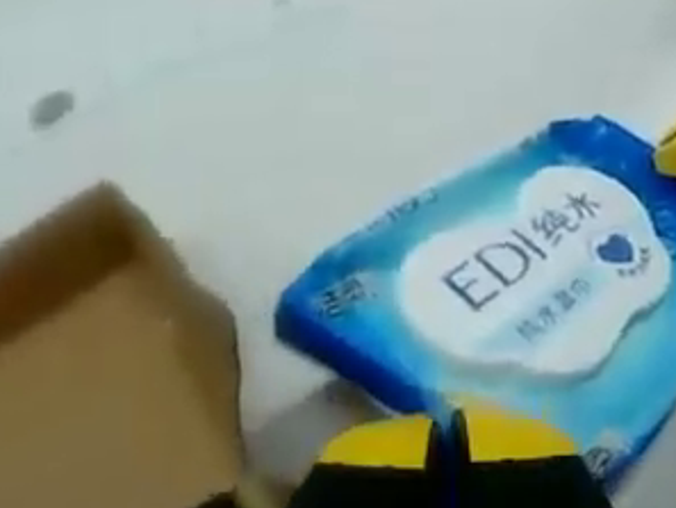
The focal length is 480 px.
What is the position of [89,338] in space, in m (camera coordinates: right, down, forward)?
(-0.117, 0.041, 0.201)

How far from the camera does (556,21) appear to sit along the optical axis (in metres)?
0.348

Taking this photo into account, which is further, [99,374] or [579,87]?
[579,87]

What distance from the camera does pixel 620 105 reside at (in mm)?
283

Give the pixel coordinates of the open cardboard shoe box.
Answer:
(1,452)

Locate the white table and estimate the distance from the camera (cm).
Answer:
(274, 19), 35.7 cm

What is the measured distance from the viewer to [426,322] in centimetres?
13.7

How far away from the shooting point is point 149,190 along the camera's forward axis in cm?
26.3

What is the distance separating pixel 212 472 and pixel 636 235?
18.3 centimetres

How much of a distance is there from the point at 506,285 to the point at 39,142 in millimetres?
324

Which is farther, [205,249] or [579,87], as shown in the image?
[579,87]

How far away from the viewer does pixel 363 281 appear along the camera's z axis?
14.8cm

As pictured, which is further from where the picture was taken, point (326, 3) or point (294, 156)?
point (326, 3)

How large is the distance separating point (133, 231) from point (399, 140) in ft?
0.513

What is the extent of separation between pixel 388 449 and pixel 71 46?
0.436 meters

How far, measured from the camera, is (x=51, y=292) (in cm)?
20.4

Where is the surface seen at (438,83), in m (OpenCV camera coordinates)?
(0.064, -0.113, 0.300)

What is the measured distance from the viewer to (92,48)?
1.168ft

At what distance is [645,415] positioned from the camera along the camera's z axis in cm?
11.5
